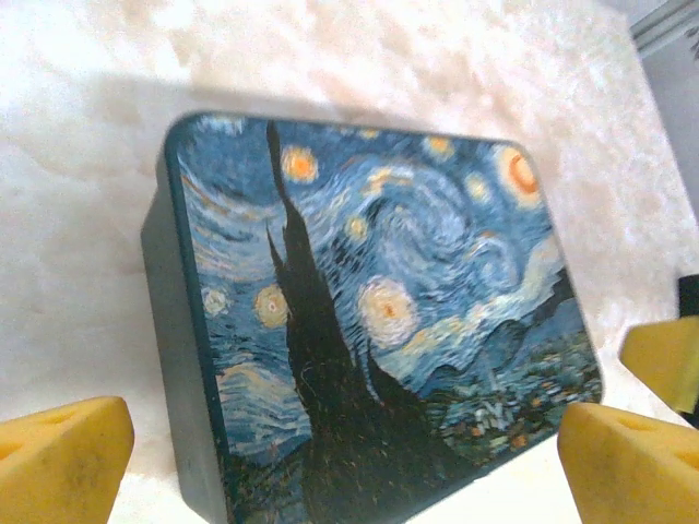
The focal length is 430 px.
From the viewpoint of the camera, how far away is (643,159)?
0.484m

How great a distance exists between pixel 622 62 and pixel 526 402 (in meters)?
0.556

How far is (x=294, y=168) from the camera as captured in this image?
136mm

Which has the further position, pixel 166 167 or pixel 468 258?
pixel 468 258

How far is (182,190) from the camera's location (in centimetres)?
11.5

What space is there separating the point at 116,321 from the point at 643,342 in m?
0.199

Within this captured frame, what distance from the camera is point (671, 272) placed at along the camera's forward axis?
17.29 inches

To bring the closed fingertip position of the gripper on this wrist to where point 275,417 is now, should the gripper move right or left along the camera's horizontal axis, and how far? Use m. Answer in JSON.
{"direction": "left", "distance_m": 0.018}

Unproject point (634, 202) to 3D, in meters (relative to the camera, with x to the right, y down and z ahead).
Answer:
(0.302, -0.065, 0.440)

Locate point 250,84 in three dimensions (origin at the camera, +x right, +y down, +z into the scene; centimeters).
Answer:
(-4.9, -9.7, 22.9)

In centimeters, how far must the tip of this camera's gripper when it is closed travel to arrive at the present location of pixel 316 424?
2.7

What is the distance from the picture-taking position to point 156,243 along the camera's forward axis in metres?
0.149

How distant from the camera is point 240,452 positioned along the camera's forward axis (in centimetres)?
10.5

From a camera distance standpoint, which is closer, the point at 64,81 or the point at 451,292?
the point at 451,292

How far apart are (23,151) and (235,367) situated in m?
0.131

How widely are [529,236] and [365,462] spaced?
0.126 m

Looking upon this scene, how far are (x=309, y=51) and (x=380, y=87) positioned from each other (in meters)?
0.053

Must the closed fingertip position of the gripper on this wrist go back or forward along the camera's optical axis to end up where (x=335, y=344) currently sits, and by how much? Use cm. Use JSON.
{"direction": "forward", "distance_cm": 3.4}

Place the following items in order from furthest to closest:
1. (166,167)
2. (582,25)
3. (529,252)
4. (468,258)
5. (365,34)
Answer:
(582,25) > (365,34) > (529,252) > (468,258) > (166,167)

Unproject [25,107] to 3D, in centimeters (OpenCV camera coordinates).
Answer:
(-12.6, -6.3, 17.0)

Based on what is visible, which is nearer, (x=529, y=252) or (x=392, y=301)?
(x=392, y=301)

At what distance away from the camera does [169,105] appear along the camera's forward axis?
202 mm

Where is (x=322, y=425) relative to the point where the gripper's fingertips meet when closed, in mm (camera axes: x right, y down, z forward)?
(-6, 10, 25)

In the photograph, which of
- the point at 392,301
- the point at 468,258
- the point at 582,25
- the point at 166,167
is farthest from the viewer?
the point at 582,25

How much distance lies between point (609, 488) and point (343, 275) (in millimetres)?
84

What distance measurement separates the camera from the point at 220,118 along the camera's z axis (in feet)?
0.416

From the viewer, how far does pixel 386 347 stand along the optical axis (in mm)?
136
